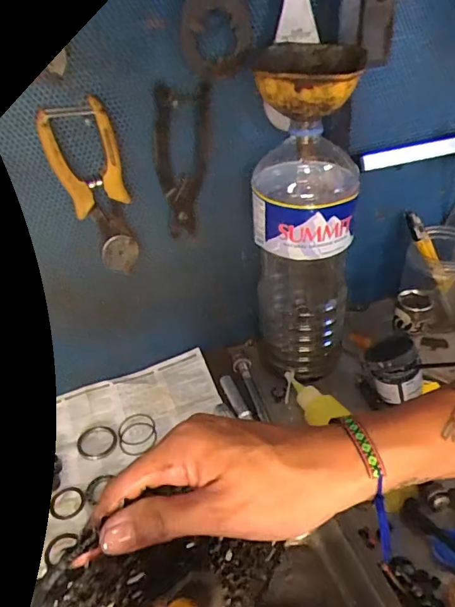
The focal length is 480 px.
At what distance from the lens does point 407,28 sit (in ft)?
1.616

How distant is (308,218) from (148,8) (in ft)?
0.719

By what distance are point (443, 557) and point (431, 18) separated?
0.524 meters

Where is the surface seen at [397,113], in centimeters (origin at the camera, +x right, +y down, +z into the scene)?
(19.5, -21.8, 55.1)

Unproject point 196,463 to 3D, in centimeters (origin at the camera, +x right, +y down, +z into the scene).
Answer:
(-1.7, 8.4, 25.4)

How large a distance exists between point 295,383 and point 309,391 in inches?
0.88

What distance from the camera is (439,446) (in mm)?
252

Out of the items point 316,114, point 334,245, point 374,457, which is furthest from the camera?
point 334,245

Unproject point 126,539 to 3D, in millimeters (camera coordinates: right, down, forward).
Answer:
(-52, 122, 249)

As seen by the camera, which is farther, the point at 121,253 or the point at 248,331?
the point at 248,331

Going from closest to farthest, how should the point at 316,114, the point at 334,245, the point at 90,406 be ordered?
the point at 316,114 → the point at 334,245 → the point at 90,406

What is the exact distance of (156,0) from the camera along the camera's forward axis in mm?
387

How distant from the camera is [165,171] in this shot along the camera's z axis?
46.9 cm

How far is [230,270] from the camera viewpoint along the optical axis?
22.25 inches

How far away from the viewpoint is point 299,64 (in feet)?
1.442

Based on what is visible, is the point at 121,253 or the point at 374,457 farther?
the point at 121,253

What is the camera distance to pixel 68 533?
0.451 m

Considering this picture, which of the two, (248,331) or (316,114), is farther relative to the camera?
(248,331)

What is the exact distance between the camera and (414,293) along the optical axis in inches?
23.76

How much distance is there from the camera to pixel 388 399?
0.546m

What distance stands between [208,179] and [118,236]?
0.363ft

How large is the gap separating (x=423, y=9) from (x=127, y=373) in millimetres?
520

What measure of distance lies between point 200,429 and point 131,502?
5.3cm
